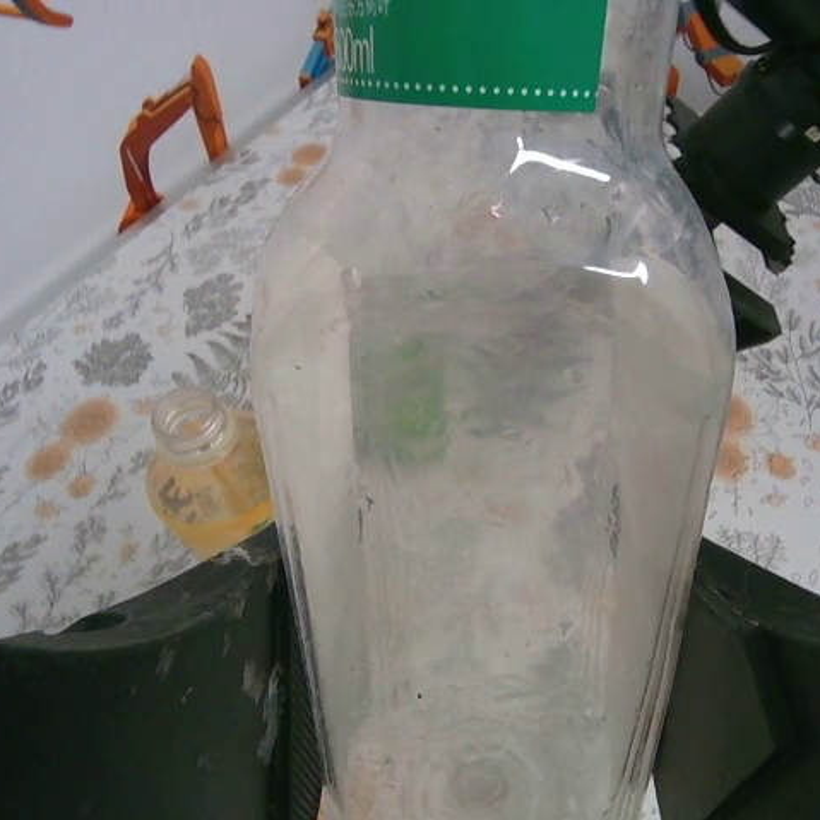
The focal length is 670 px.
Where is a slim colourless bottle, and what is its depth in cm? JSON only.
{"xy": [485, 428], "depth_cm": 7.4}
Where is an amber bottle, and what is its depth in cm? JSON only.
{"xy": [202, 471], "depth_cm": 26.6}
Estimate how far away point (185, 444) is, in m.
0.257
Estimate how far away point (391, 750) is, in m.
0.094
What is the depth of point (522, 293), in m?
0.070
